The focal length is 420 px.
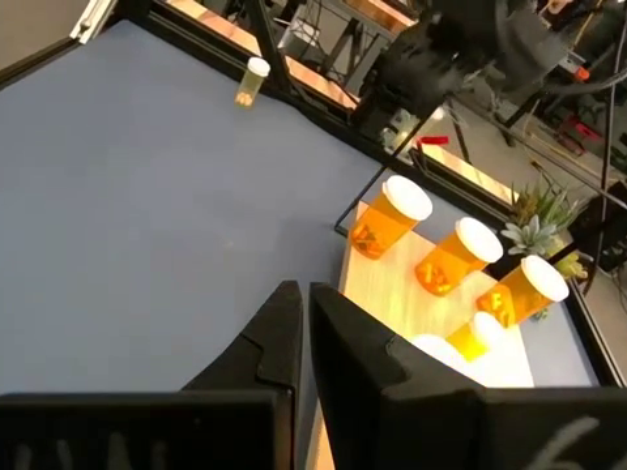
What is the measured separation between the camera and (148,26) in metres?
0.548

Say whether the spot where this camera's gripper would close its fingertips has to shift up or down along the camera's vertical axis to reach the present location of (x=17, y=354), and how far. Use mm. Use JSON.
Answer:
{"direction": "down", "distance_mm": 51}

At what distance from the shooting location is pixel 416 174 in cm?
64.7

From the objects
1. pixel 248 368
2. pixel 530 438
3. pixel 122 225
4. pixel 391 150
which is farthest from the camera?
pixel 391 150

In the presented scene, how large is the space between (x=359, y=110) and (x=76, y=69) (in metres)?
0.367

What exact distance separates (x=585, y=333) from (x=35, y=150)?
2.185ft

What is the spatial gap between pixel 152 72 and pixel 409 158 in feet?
1.239

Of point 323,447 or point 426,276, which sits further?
point 426,276

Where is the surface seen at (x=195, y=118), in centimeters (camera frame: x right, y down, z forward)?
(-13.4, -13.2, 47.3)

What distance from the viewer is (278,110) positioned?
578 mm

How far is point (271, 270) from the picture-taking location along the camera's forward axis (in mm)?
382

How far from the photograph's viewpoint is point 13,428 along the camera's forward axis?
3.2 centimetres

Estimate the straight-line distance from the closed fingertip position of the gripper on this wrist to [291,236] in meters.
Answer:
0.318

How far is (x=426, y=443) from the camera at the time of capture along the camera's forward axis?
0.050 meters

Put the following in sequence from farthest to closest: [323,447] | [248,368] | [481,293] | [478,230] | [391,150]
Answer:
1. [391,150]
2. [481,293]
3. [478,230]
4. [323,447]
5. [248,368]

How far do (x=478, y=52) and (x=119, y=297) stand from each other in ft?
1.234

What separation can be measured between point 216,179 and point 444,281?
0.240m

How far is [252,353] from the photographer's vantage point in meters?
0.068

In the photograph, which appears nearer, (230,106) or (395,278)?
(395,278)

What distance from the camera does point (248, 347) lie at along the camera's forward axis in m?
0.070

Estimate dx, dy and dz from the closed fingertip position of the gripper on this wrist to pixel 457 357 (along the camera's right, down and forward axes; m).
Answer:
(0.082, 0.052, 0.145)

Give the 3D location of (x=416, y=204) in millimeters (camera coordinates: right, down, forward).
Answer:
(84, -25, 361)

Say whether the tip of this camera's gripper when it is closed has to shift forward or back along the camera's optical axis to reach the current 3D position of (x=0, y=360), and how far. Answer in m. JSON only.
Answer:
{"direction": "forward", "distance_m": 0.114}

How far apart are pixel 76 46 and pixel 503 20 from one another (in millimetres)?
431

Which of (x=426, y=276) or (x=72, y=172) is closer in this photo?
(x=72, y=172)

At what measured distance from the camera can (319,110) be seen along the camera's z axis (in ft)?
1.981

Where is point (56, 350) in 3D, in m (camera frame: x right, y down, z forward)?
(-0.155, 0.070, 0.244)
